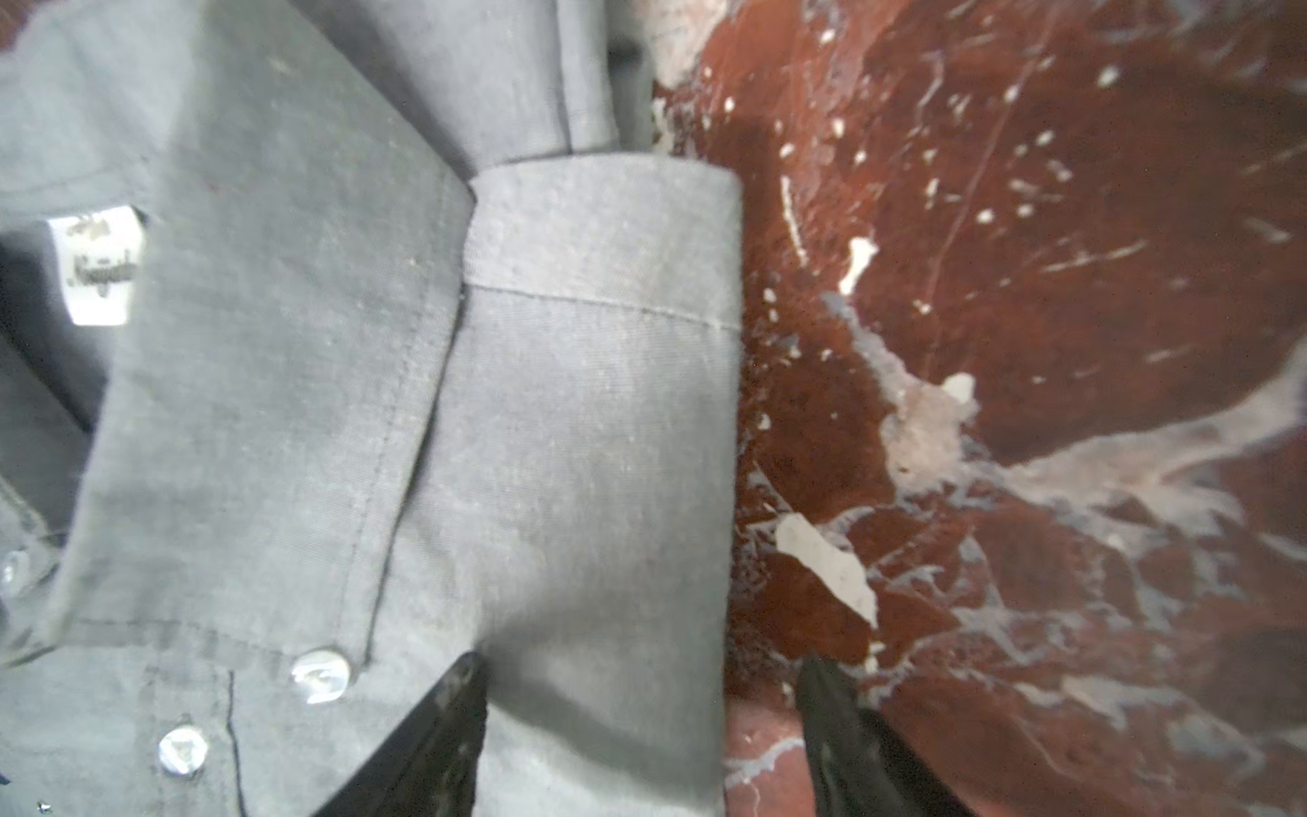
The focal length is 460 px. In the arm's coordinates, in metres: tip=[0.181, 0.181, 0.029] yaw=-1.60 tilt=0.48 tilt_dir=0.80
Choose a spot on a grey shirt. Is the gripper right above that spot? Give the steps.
Grey shirt: at (410, 461)
Going straight down, the gripper lands at: (636, 666)
Offset right in the image ≈ -0.048 m
Offset up in the image ≈ 0.040 m
Image right, in the arm's axes = (cos(yaw), sin(yaw)) = (cos(-1.60), sin(-1.60)) = (-0.029, -1.000)
Image up, in the arm's axes = (-sin(yaw), cos(yaw)) = (1.000, -0.029)
Move = offset right · image right + offset up · image up = -0.048 · (-0.029, -1.000) + 0.040 · (1.000, -0.029) = (0.041, 0.047) m
Target = tip + move = (0.181, 0.181) + (0.041, 0.047) = (0.222, 0.228) m
Length of the move = √(0.041² + 0.047²) = 0.062 m
Lined up (within 0.02 m)? 0.062 ≥ 0.02, so no
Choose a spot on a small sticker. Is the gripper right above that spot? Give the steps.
Small sticker: at (106, 228)
Going straight down, the gripper lands at: (636, 666)
Offset right in the image ≈ -0.122 m
Offset up in the image ≈ 0.087 m
Image right, in the arm's axes = (cos(yaw), sin(yaw)) = (cos(-1.60), sin(-1.60)) = (-0.029, -1.000)
Image up, in the arm's axes = (-sin(yaw), cos(yaw)) = (1.000, -0.029)
Move = offset right · image right + offset up · image up = -0.122 · (-0.029, -1.000) + 0.087 · (1.000, -0.029) = (0.091, 0.119) m
Target = tip + move = (0.181, 0.181) + (0.091, 0.119) = (0.272, 0.300) m
Length of the move = √(0.091² + 0.119²) = 0.150 m
Lined up (within 0.02 m)? 0.150 ≥ 0.02, so no
